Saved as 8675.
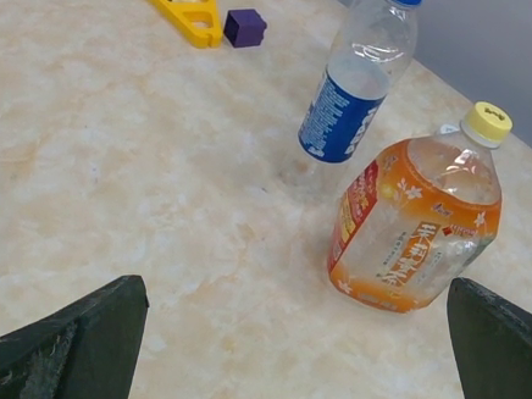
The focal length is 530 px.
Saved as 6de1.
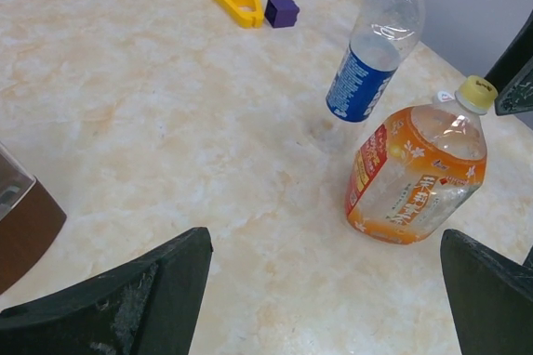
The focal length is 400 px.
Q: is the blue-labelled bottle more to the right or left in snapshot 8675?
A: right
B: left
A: A
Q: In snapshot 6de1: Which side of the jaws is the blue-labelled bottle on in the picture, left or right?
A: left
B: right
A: B
